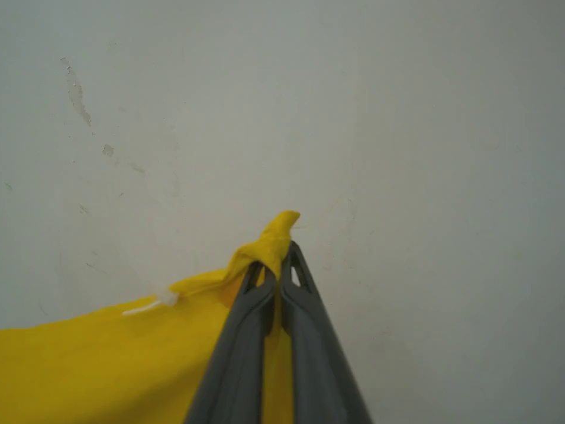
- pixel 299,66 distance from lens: 359 millimetres.
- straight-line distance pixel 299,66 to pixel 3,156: 453 millimetres.
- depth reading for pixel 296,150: 380 millimetres.
